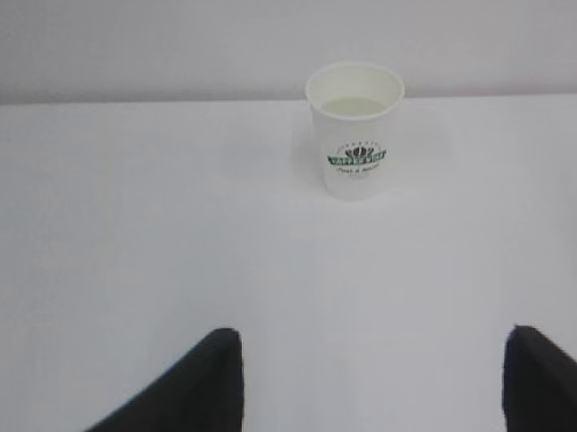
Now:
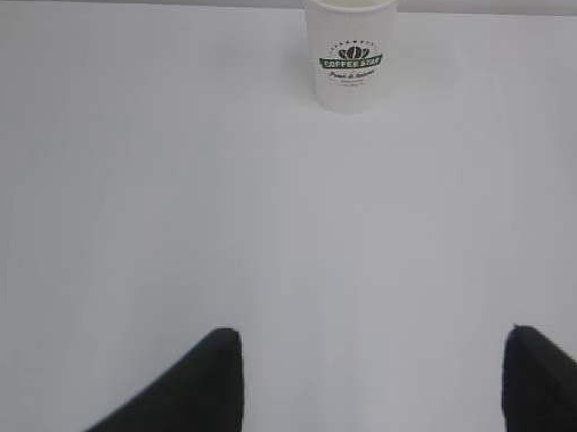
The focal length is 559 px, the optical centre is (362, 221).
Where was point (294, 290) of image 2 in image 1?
[309, 388]
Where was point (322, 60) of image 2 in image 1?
[330, 158]
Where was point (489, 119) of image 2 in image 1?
[491, 202]
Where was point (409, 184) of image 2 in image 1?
[417, 272]
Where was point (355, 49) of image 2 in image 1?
[360, 149]
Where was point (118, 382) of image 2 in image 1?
out of view
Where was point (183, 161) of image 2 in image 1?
[200, 258]
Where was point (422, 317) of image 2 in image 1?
[434, 412]
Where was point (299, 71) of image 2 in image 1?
[308, 161]
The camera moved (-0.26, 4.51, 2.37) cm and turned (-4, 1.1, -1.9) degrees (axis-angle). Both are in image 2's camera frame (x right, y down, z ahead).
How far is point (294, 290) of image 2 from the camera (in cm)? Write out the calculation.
In image 1: (309, 388)
Lens distortion: small
Without the rotation = (309, 388) rotated by (4, -1.1, 1.9) degrees = (294, 345)
Disparity in y = 345 − 290 = 55 px
Pixels from centre = 345 − 221 = 124 px
Depth = (focal length × move down − pixels from centre × move ahead) ÷ disparity = (559 × 4.51 − 124 × 2.37) ÷ 55 = (2521.09 − 293.88) ÷ 55 = 2227.21 ÷ 55 = 40.5 cm
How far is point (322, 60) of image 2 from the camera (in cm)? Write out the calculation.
In image 1: (330, 158)
Lens distortion: small
Without the rotation = (330, 158) rotated by (4, -1.1, 1.9) degrees = (322, 117)
Disparity in y = 117 − 60 = 57 px
Pixels from centre = 117 − 221 = -104 px
Depth = (focal length × move down − pixels from centre × move ahead) ÷ disparity = (559 × 4.51 − (-104) × 2.37) ÷ 57 = (2521.09 − (-246.48)) ÷ 57 = 2767.57 ÷ 57 = 48.6 cm
